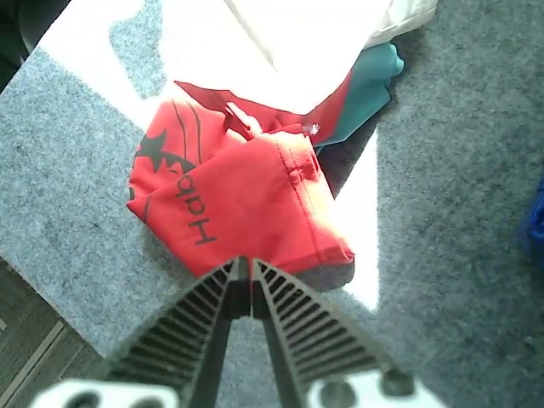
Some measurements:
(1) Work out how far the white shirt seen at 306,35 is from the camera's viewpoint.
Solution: 22.8 cm.
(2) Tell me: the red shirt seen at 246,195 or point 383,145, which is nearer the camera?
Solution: The red shirt seen at 246,195.
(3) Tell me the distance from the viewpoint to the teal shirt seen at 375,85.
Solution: 28.1 cm.
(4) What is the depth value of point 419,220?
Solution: 28.4 cm.
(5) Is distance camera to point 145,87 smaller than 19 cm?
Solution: No.
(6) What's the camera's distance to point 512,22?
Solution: 29.0 cm.
